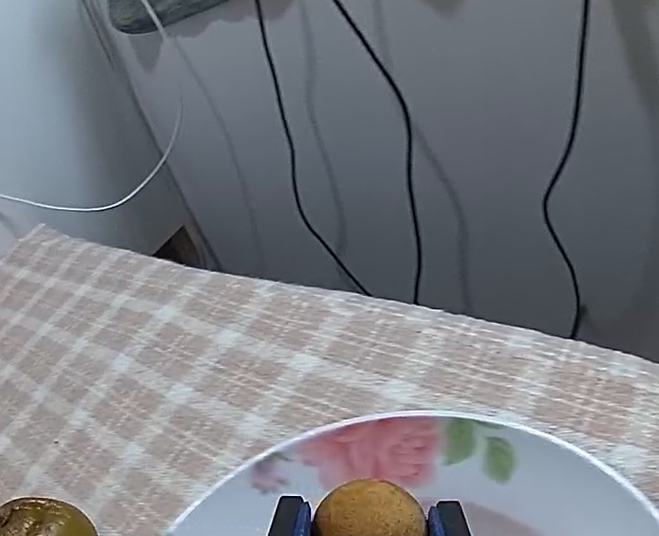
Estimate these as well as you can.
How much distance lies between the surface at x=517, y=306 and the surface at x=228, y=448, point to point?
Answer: It comes to 12.7 in.
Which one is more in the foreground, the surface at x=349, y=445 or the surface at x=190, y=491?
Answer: The surface at x=349, y=445, I think.
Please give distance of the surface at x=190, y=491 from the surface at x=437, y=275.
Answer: That's roughly 13.3 in.
